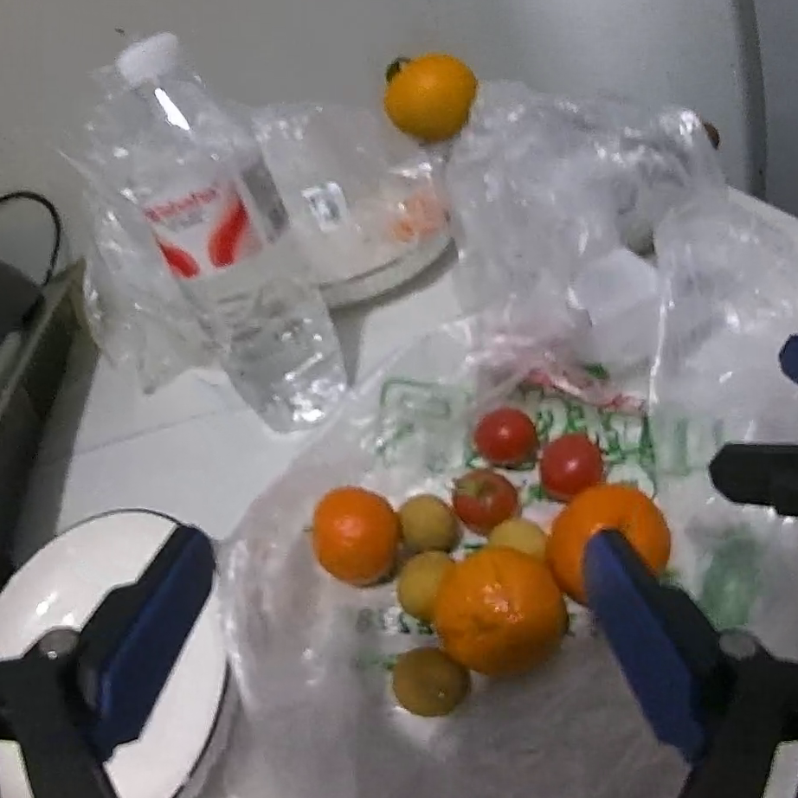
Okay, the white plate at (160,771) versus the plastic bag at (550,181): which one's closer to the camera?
The white plate
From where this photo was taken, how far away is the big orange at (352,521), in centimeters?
19.8 cm
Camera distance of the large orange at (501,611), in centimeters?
15.4 cm
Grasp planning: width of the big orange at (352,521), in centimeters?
3.4 cm
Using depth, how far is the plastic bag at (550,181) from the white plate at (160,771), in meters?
0.310 m
